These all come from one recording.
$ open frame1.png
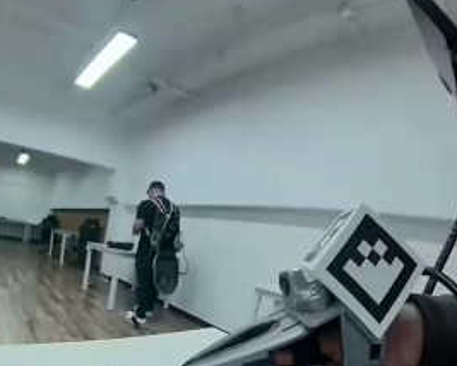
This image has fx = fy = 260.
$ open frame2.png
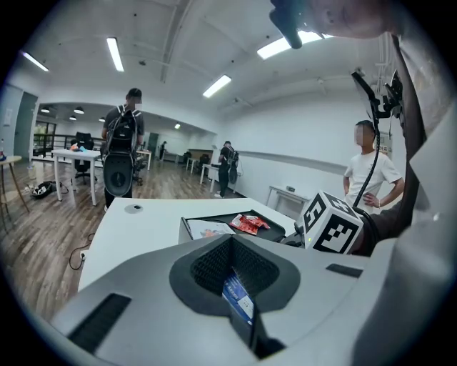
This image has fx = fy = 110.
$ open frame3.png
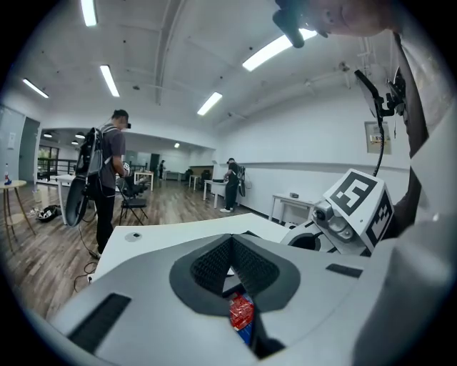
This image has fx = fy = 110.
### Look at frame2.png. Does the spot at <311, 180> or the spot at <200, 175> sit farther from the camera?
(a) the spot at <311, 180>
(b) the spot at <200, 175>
b

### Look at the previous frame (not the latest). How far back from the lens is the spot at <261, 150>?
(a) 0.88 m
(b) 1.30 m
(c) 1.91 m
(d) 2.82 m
d

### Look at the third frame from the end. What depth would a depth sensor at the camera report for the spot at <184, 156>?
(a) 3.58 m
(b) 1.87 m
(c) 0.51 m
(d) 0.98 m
a

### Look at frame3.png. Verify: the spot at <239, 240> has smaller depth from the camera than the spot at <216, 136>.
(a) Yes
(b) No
a

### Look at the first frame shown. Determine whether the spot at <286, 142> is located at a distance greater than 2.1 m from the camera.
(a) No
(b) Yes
b

